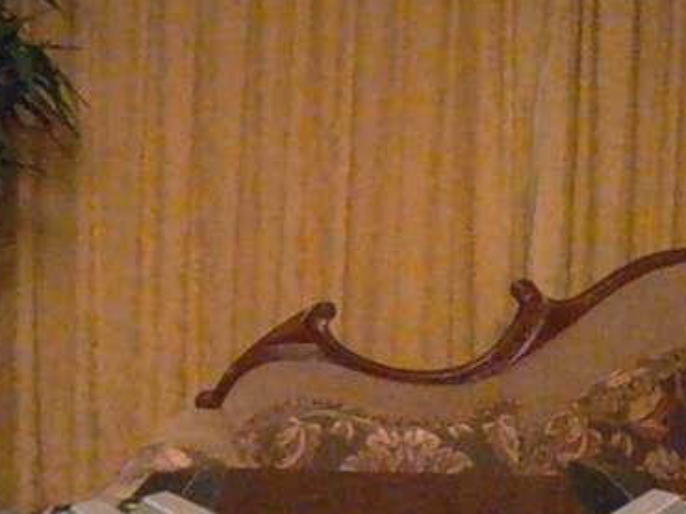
| distance camera to the spot at pixel (297, 223) | 2.52 m |
| range to the spot at pixel (371, 457) | 1.72 m |
| the spot at pixel (49, 379) farther than the spot at pixel (442, 435) by | 0.73 m |
| farther of the spot at pixel (127, 184) and the spot at pixel (573, 446) | The spot at pixel (127, 184) |
| distance camera to the spot at pixel (664, 114) | 2.55 m |
| 3D dist the spot at pixel (573, 446) to the spot at pixel (442, 435) | 0.32 m |
